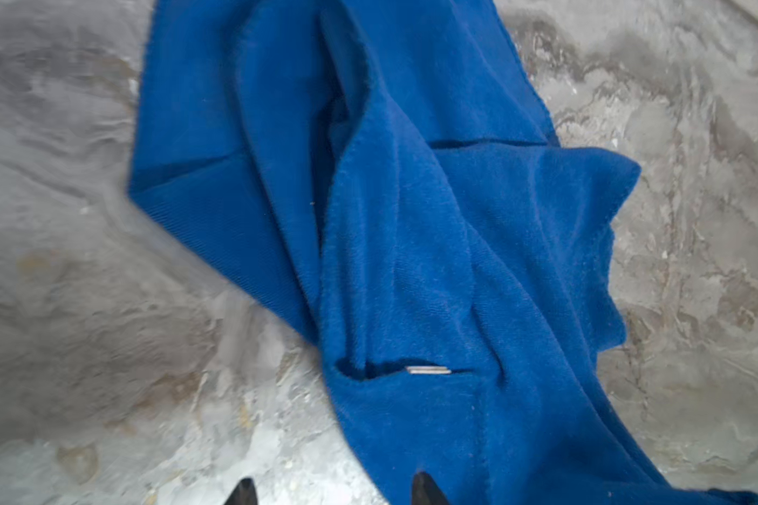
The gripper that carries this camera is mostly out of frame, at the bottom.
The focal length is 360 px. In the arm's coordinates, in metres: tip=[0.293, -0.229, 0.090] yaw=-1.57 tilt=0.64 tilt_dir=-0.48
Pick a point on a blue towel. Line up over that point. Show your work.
Blue towel: pixel (353, 161)
Spot straight below the gripper: (276, 422)
Error right in the picture ≈ 0.023 m
Error up in the picture ≈ 0.103 m
Picture right, in the arm's axes = (cos(yaw), sin(yaw)) = (cos(-1.57), sin(-1.57)) = (0.001, -1.000)
Picture up, in the arm's axes = (-sin(yaw), cos(yaw)) = (1.000, 0.001)
Move = error right × picture right + error up × picture up = 0.023 × (0.001, -1.000) + 0.103 × (1.000, 0.001) = (0.103, -0.023) m
Goal = tip + move = (0.293, -0.229) + (0.103, -0.023) = (0.396, -0.252) m
Length of the move = √(0.103² + (-0.023)²) = 0.106 m
Lined up before moving (within 0.02 m)? 0.106 ≥ 0.02, so no
